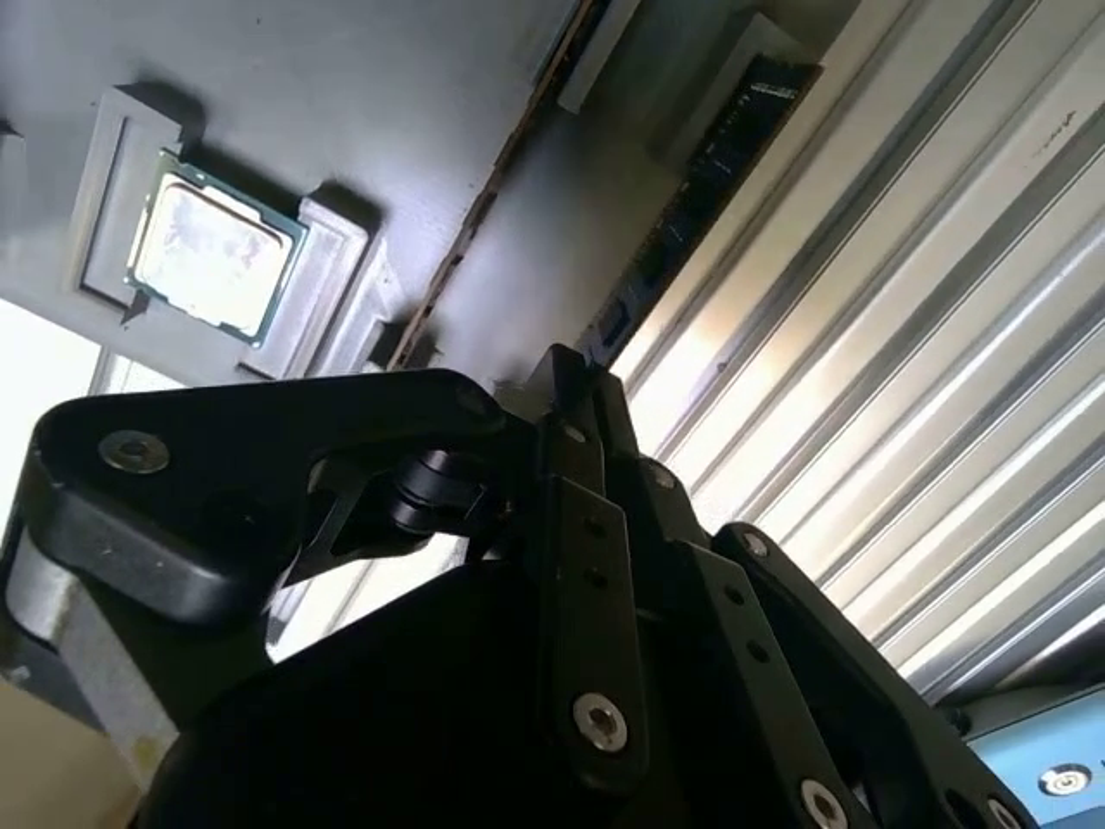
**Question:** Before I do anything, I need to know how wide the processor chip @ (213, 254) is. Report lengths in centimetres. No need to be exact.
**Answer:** 4 centimetres

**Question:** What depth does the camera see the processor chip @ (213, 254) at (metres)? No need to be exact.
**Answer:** 0.17 metres

